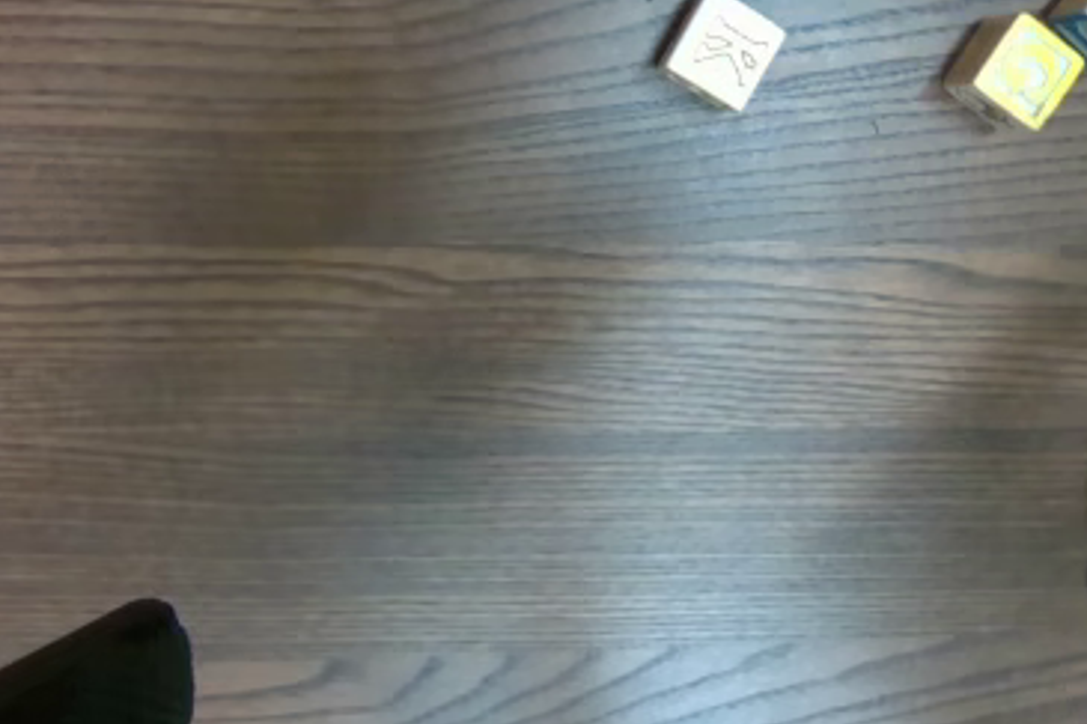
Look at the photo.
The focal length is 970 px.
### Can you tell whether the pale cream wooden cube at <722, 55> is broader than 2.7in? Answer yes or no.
no

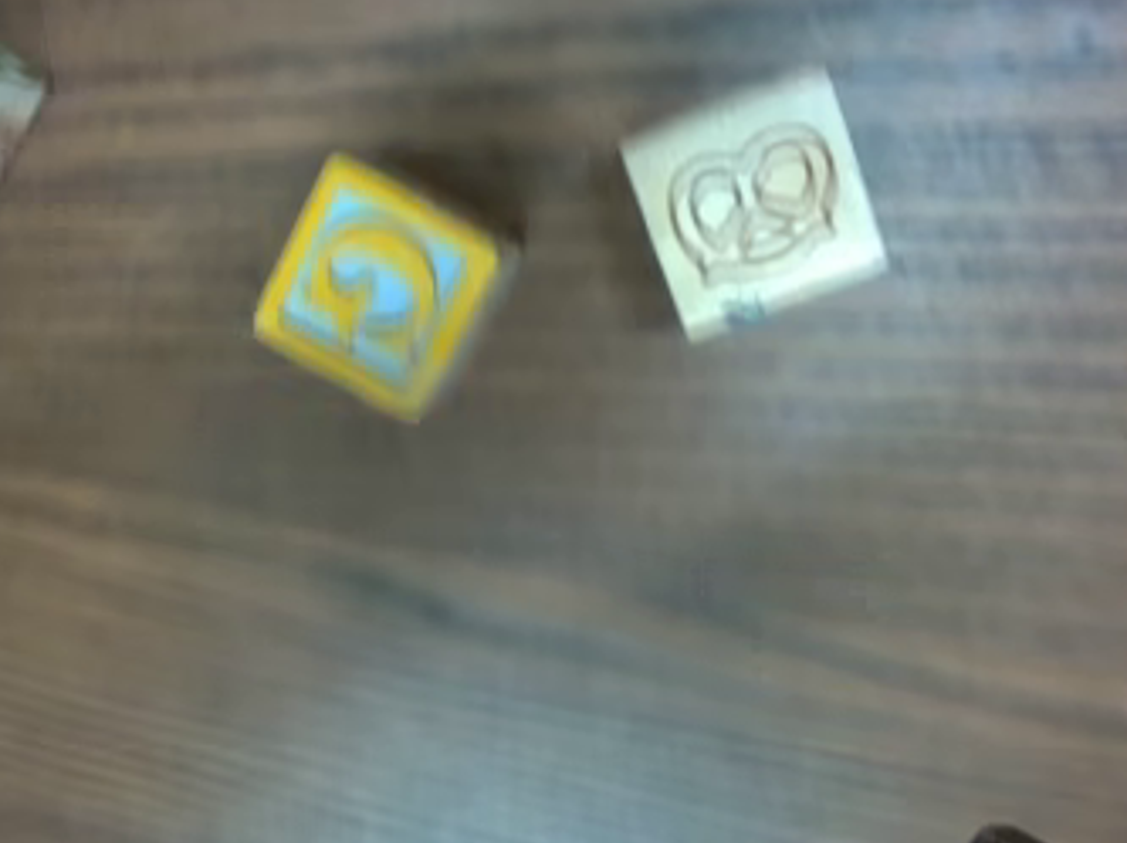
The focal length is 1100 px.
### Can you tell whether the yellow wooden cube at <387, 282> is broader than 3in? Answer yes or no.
no

